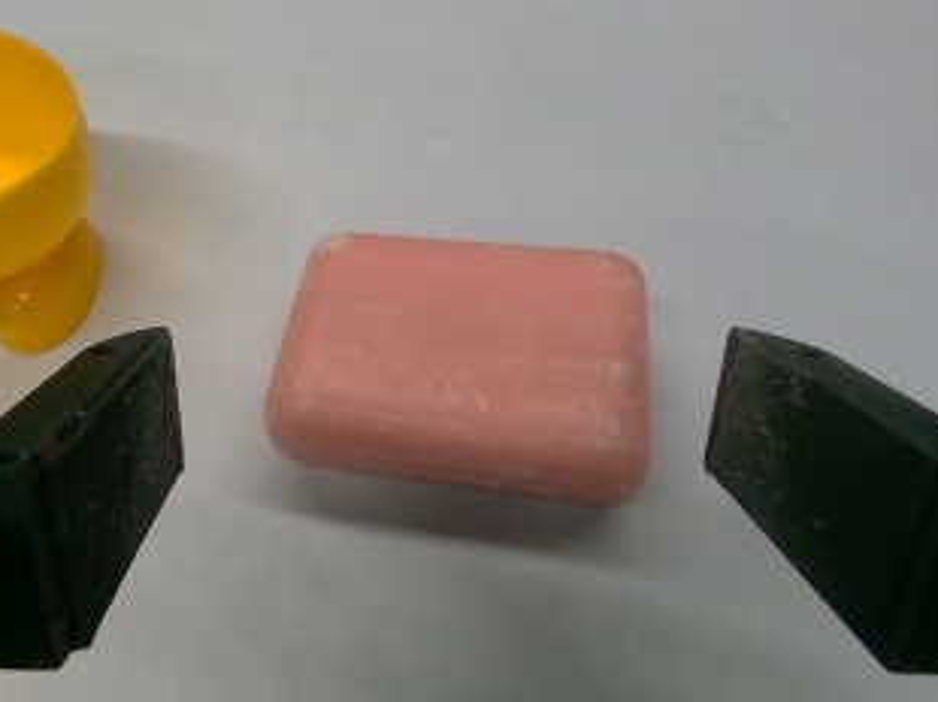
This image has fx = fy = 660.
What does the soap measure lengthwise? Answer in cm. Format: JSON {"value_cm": 7.5}
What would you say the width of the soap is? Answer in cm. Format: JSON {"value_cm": 5.2}
